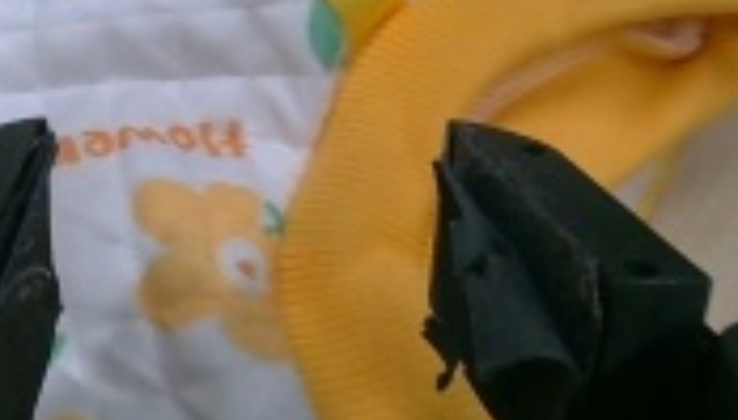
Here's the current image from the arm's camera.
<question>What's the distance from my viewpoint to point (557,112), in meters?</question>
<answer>0.168 meters.</answer>
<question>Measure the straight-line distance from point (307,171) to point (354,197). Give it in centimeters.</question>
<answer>0.9 centimeters.</answer>
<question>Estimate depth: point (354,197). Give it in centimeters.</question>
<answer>13.0 centimeters.</answer>
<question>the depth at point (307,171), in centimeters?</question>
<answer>13.4 centimeters.</answer>
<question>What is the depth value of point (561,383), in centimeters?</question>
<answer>7.8 centimeters.</answer>
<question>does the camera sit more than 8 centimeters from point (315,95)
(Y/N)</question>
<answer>Y.</answer>
